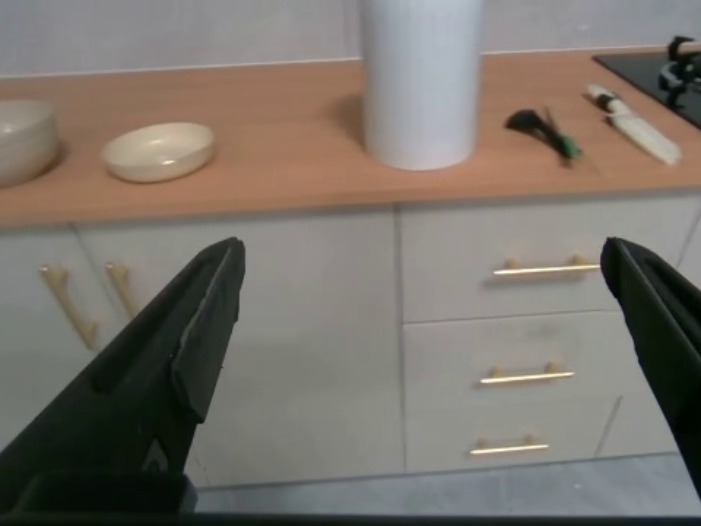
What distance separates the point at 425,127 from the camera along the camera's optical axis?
51.4 cm

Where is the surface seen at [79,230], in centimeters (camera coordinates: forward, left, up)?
(57.6, 30.6, 3.8)

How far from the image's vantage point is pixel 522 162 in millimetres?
542

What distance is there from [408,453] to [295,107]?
621 mm

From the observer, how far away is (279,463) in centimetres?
89.3

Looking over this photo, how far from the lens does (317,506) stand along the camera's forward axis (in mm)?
976

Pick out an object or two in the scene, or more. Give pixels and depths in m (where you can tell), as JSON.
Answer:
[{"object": "shallow cream dish", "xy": [159, 151]}, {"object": "black spoon", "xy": [532, 124], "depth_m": 0.601}, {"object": "white ribbed utensil holder", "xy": [422, 81], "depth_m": 0.485}, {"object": "white knife", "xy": [633, 123], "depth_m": 0.594}]

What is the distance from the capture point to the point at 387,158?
0.554 meters

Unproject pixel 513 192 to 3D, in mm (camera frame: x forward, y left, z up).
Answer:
(515, -180, 78)

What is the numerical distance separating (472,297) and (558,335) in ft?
0.520

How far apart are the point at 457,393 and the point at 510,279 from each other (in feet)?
0.765

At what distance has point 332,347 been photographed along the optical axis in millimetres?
690

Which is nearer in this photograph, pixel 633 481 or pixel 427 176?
pixel 427 176

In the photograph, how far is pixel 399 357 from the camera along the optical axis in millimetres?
700

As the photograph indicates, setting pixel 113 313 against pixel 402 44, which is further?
pixel 113 313

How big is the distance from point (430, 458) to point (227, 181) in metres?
0.610

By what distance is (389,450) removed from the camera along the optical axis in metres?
0.852

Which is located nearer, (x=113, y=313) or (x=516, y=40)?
(x=113, y=313)
